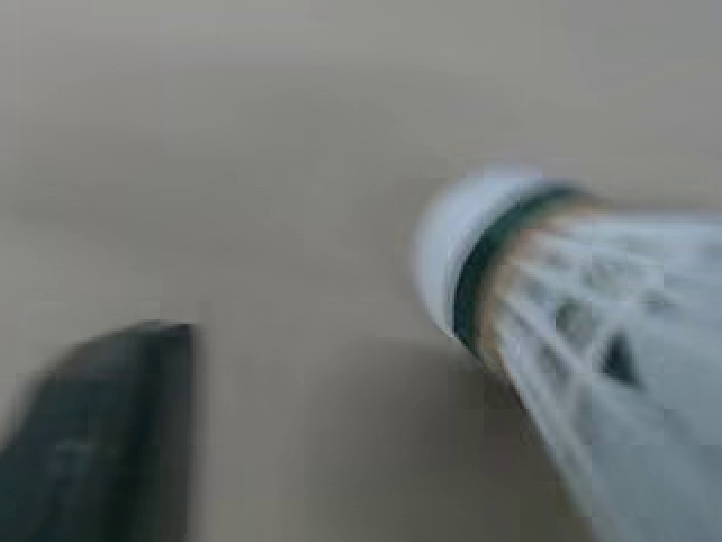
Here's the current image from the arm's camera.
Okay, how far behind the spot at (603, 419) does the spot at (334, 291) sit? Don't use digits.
six centimetres
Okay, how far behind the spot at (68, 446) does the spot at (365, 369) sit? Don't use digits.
six centimetres
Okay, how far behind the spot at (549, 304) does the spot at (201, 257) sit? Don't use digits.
five centimetres
